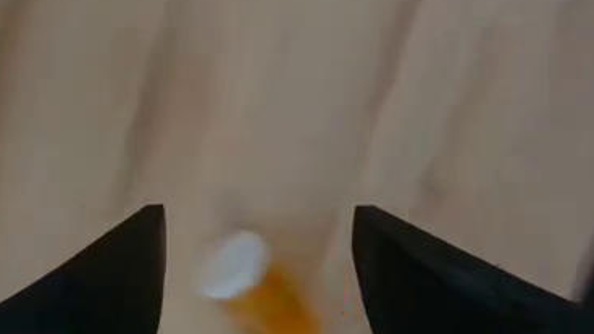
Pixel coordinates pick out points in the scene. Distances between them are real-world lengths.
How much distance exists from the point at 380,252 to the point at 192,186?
22.0 centimetres

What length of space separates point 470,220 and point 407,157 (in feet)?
0.22

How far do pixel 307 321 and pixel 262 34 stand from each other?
166 millimetres

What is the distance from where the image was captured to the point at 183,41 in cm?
28.0

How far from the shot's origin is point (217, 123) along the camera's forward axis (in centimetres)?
29.7

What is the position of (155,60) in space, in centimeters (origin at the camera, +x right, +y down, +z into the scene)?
(-7.8, -5.9, 27.7)

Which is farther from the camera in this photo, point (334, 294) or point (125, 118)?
point (334, 294)

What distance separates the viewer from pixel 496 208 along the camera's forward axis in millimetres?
372

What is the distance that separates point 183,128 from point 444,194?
17.6cm

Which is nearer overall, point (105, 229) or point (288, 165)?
point (105, 229)

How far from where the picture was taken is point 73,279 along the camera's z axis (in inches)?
2.67

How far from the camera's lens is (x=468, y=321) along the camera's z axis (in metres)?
0.07

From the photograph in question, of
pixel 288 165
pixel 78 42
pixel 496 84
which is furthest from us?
pixel 496 84

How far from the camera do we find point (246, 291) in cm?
28.0

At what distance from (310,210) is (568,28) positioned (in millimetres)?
201

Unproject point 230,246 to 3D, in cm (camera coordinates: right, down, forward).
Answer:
(-4.0, 4.6, 30.9)

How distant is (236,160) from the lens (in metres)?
0.31

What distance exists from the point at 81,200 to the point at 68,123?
4.5cm

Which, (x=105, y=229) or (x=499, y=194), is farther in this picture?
(x=499, y=194)

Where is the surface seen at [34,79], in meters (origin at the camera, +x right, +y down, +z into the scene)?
(-0.139, -0.046, 0.259)

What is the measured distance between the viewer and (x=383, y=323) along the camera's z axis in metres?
0.10

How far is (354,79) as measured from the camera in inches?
12.49

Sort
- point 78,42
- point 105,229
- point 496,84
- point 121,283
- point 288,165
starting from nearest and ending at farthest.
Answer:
point 121,283
point 78,42
point 105,229
point 288,165
point 496,84
